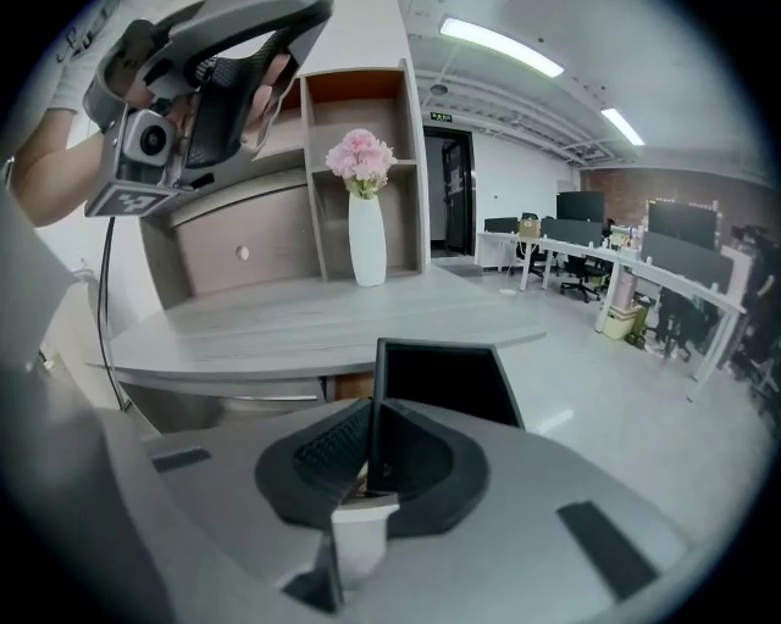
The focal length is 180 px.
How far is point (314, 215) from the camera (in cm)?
38.6
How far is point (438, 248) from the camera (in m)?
3.950
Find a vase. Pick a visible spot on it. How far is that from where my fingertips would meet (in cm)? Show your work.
Where the fingertips would meet: pixel (370, 398), depth: about 10.7 cm
Vase: pixel (367, 233), depth: about 35.4 cm
Ahead = object depth - fingertip depth = 35.4 - 10.7 = 24.7 cm
Right of the fingertips: about -2.1 cm
Down from the fingertips: about -21.0 cm
Total distance = sqrt(ahead^2 + right^2 + down^2) = sqrt(24.7^2 + (-2.1)^2 + (-21.0)^2) = 32.5 cm
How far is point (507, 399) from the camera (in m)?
0.110
